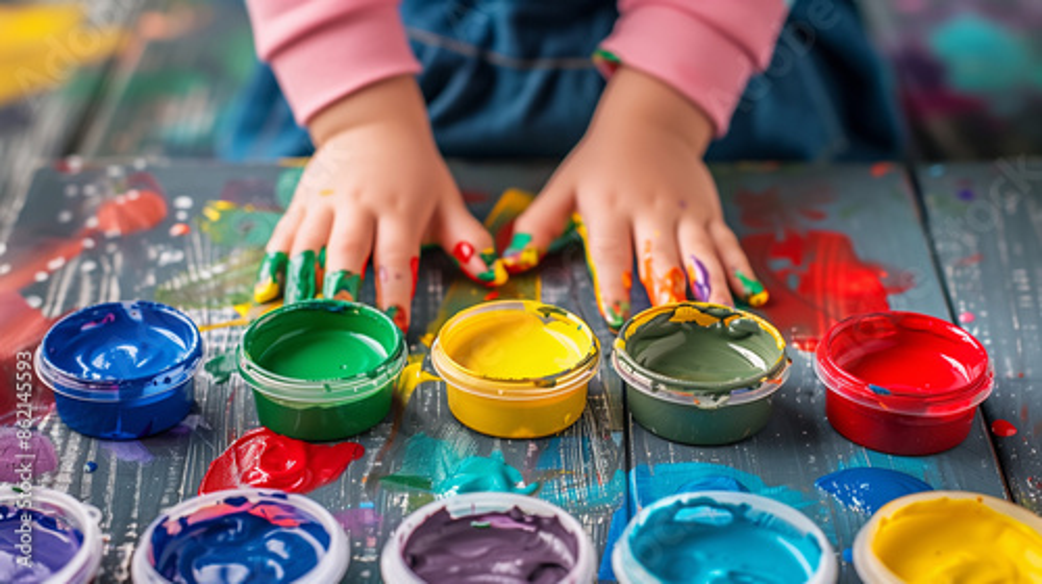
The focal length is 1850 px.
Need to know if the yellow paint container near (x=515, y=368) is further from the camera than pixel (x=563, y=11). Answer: Nope
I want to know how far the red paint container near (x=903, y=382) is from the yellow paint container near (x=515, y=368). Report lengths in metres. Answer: 0.126m
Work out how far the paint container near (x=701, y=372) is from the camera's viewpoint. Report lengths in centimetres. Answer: 60.3cm
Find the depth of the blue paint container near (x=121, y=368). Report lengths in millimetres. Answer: 600mm
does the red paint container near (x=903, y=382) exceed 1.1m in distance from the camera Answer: Nope
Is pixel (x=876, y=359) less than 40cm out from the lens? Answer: Nope
